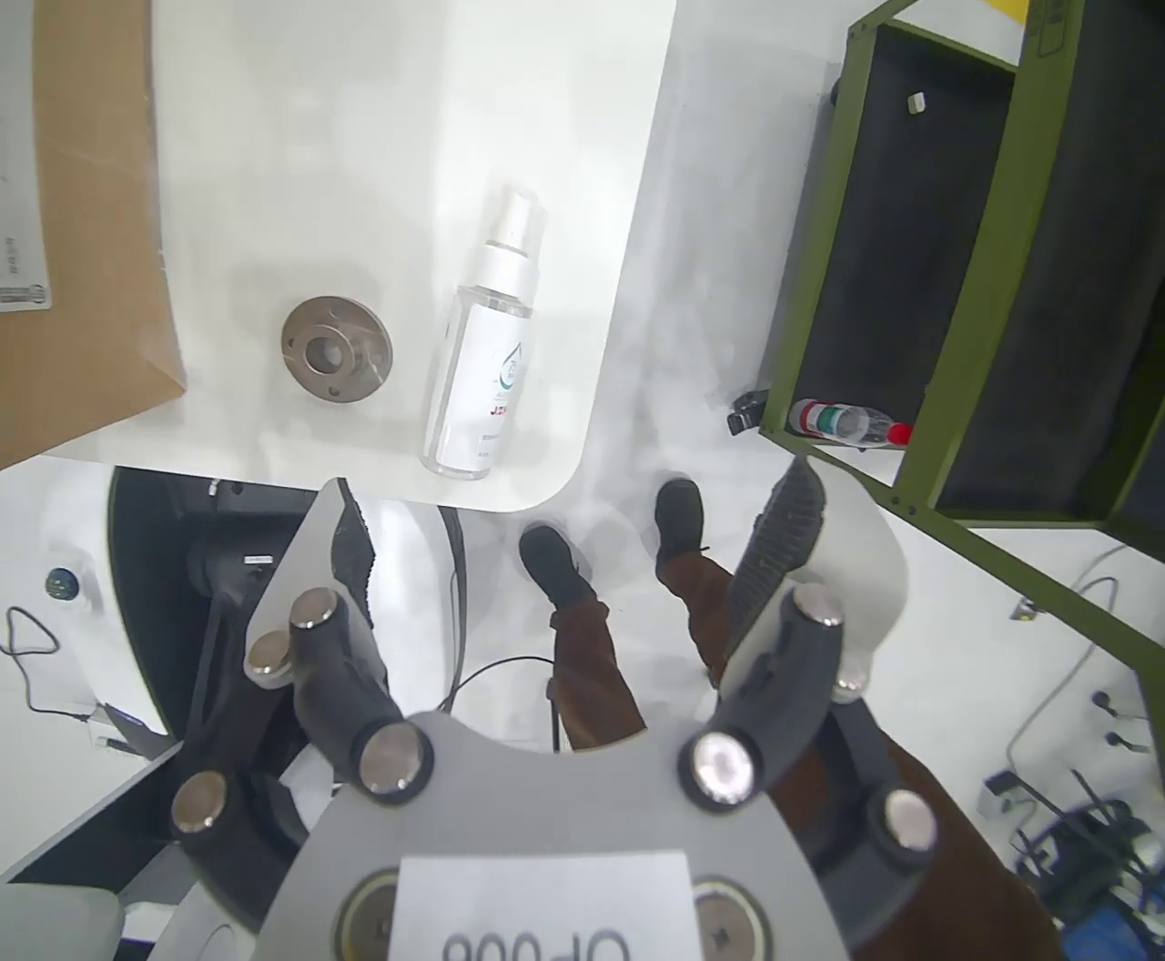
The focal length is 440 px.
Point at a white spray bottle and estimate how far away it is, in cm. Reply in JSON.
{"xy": [491, 308], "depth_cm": 20.8}
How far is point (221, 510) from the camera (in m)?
0.658
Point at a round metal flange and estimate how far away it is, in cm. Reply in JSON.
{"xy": [338, 348], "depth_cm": 22.3}
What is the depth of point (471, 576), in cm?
99.0
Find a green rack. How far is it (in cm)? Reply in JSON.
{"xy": [980, 278], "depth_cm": 42.4}
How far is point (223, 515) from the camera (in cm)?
66.3
